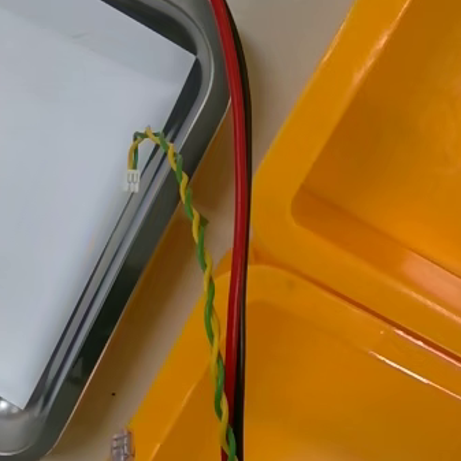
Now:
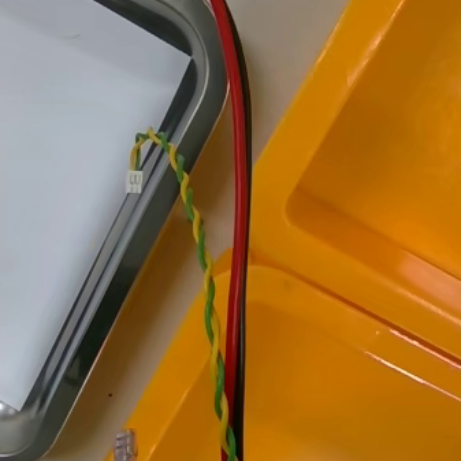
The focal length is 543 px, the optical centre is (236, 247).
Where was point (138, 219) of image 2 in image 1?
[143, 218]
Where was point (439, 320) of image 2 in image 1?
[444, 321]
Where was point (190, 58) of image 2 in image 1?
[195, 57]
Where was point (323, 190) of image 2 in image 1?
[327, 190]
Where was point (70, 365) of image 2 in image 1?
[73, 365]
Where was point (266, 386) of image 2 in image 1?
[269, 386]
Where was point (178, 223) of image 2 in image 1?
[183, 223]
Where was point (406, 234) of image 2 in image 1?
[411, 234]
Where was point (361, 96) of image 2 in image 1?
[366, 96]
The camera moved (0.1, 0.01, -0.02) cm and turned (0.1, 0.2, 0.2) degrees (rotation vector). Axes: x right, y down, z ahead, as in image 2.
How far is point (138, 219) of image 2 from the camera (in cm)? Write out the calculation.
Match in image 1: (143, 218)
Lens distortion: small
Corrected for the turn = (143, 218) rotated by (-0.1, -0.2, -0.2) degrees = (141, 219)
Disparity in x = 141 - 138 = 3 px, too small to triangulate
Depth: about 23.9 cm
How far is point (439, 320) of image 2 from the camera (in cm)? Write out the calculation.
Match in image 1: (444, 321)
Lens distortion: small
Corrected for the turn = (444, 321) rotated by (-0.1, -0.2, -0.2) degrees = (442, 321)
Disparity in x = 442 - 439 = 3 px, too small to triangulate
Depth: about 20.6 cm
